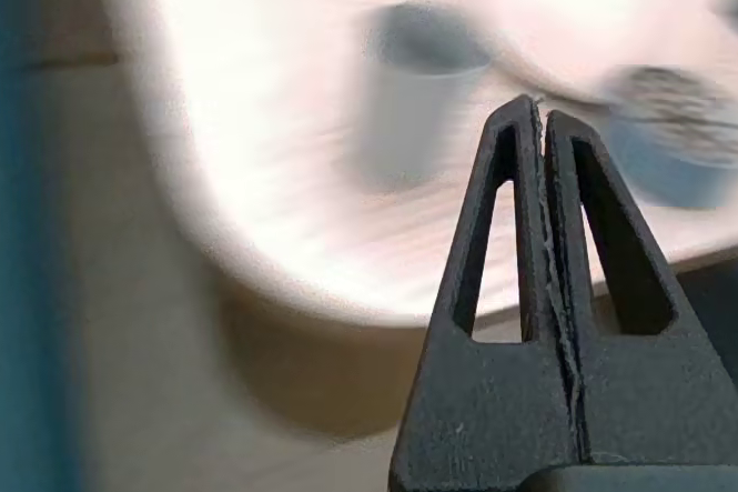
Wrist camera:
what depth is the cup seen at 405,76 at
(in cm) Digits only.
Answer: 44.5
Quick question, how long is the cup seen at 405,76 (cm)? Digits only.
Answer: 12.8
Let's figure out how wide the cup seen at 405,76 is. (in cm) Digits only.
Answer: 6.5
